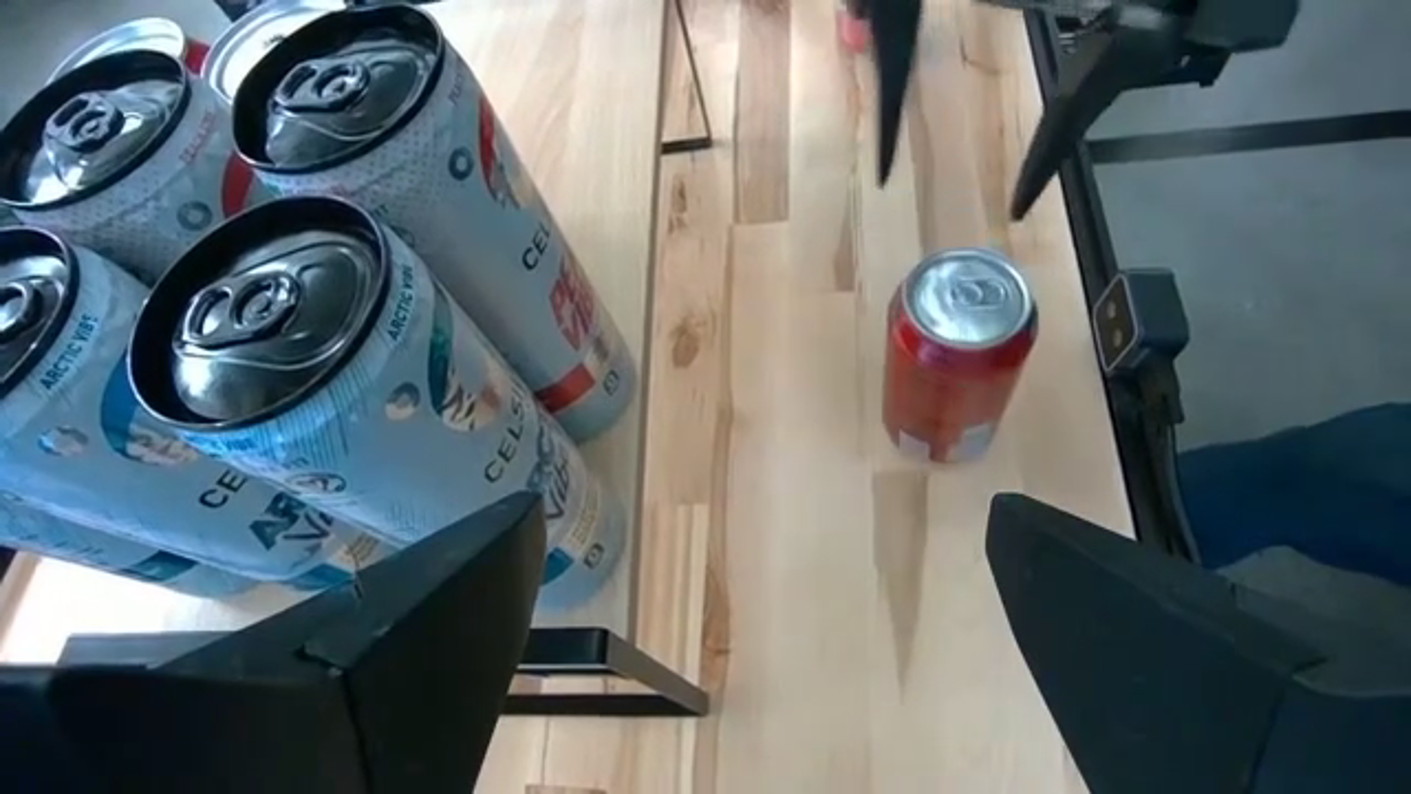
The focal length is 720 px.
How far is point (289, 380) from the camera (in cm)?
12.8
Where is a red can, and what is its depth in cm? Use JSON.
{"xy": [953, 356], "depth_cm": 30.0}
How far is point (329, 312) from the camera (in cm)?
13.4
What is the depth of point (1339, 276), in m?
1.27
